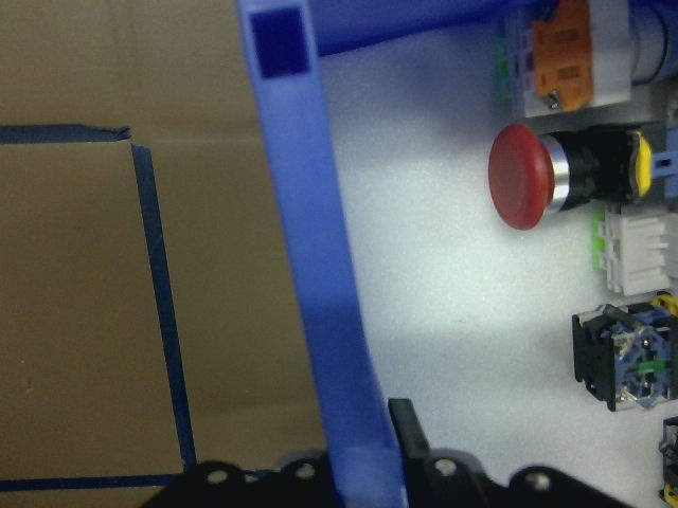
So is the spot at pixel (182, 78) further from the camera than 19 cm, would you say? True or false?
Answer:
True
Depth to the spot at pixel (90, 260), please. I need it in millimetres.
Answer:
293 mm.
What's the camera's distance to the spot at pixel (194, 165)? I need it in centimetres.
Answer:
Close to 27.9 cm.
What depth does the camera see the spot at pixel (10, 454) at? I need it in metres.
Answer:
I'd estimate 0.332 m.
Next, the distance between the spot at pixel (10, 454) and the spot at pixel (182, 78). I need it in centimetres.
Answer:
That's roughly 28.0 cm.
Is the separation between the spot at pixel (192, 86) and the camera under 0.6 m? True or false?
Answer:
True
